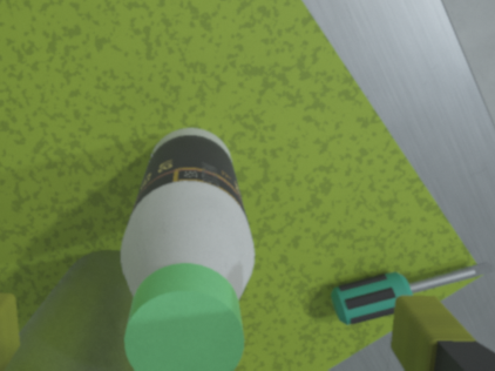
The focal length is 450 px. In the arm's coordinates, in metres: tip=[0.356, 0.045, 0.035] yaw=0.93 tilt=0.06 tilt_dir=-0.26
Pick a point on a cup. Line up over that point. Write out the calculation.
Cup: pixel (80, 321)
Spot straight below the gripper: (204, 306)
Offset right in the picture ≈ -0.050 m
Offset up in the picture ≈ -0.051 m
Picture right, in the arm's axes = (cos(yaw), sin(yaw)) = (cos(0.93), sin(0.93)) = (0.598, 0.802)
Picture up, in the arm's axes = (-sin(yaw), cos(yaw)) = (-0.802, 0.598)
Move = offset right * picture right + offset up * picture up = -0.050 * (0.598, 0.802) + (-0.051) * (-0.802, 0.598) = (0.011, -0.071) m
Target = tip + move = (0.356, 0.045) + (0.011, -0.071) = (0.367, -0.026) m
Distance to move = sqrt(0.011^2 + (-0.071)^2) = 0.072 m
Lined up already (within 0.02 m)? 0.072 >= 0.02, so no
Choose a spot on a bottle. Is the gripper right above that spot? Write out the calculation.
Bottle: pixel (187, 258)
Spot straight below the gripper: (204, 306)
Offset right in the picture ≈ -0.005 m
Offset up in the picture ≈ 0.003 m
Picture right, in the arm's axes = (cos(yaw), sin(yaw)) = (cos(0.93), sin(0.93)) = (0.598, 0.802)
Picture up, in the arm's axes = (-sin(yaw), cos(yaw)) = (-0.802, 0.598)
Move = offset right * picture right + offset up * picture up = -0.005 * (0.598, 0.802) + 0.003 * (-0.802, 0.598) = (-0.005, -0.002) m
Target = tip + move = (0.356, 0.045) + (-0.005, -0.002) = (0.351, 0.043) m
Distance to move = sqrt((-0.005)^2 + (-0.002)^2) = 0.005 m
Lined up (within 0.02 m)? 0.005 < 0.02, so yes
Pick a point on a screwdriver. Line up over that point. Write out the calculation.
Screwdriver: pixel (385, 290)
Spot straight below the gripper: (204, 306)
Offset right in the picture ≈ 0.101 m
Offset up in the picture ≈ -0.075 m, ignoring height (the point only appears above the landing spot because of the viewpoint)
Picture right, in the arm's axes = (cos(yaw), sin(yaw)) = (cos(0.93), sin(0.93)) = (0.598, 0.802)
Picture up, in the arm's axes = (-sin(yaw), cos(yaw)) = (-0.802, 0.598)
Move = offset right * picture right + offset up * picture up = 0.101 * (0.598, 0.802) + (-0.075) * (-0.802, 0.598) = (0.121, 0.036) m
Target = tip + move = (0.356, 0.045) + (0.121, 0.036) = (0.477, 0.081) m
Distance to move = sqrt(0.121^2 + 0.036^2) = 0.126 m
Lined up already (within 0.02 m)? 0.126 >= 0.02, so no
